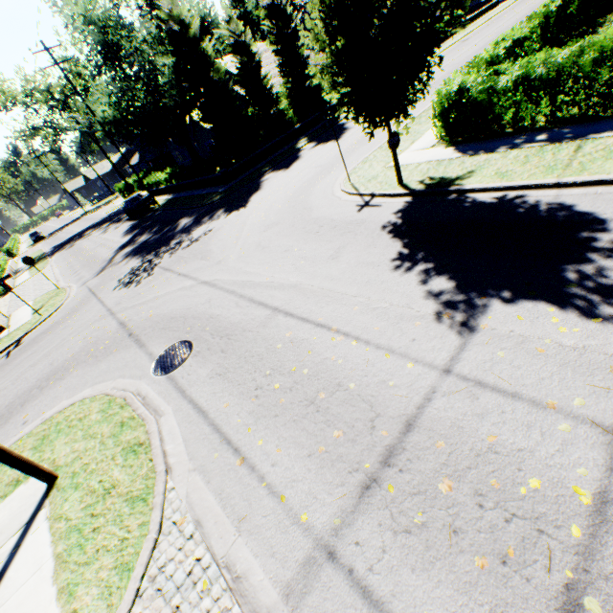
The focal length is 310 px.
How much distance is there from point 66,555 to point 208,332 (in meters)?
4.58

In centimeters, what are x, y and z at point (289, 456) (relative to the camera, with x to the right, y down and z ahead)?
(-24, 213, 436)

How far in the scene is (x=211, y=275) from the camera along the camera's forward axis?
34.8ft

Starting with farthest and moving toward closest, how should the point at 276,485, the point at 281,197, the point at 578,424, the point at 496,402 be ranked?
1. the point at 281,197
2. the point at 276,485
3. the point at 496,402
4. the point at 578,424

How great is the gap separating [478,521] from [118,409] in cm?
690

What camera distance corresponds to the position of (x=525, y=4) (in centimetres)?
3269

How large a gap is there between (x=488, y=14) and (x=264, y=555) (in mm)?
57757

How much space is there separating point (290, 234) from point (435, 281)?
5.89m

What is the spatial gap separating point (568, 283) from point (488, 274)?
1114 millimetres

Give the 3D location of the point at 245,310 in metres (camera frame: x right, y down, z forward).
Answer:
(-1.57, 0.11, 7.91)

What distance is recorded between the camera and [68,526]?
4.88 metres

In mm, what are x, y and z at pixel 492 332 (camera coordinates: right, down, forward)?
(2773, 392, 4562)

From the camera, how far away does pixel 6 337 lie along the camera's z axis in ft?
48.6

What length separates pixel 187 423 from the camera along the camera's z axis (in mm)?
5660

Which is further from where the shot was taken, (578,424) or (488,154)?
(488,154)

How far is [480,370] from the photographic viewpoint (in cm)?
420

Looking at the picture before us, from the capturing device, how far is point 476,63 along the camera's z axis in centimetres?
1078

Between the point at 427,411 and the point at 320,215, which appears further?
the point at 320,215

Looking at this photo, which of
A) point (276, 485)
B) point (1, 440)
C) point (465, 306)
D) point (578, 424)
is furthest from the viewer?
point (1, 440)

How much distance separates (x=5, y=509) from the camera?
578 cm

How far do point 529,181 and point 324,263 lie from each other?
199 inches

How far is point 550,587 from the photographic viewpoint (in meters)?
2.54

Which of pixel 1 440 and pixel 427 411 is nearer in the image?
pixel 427 411
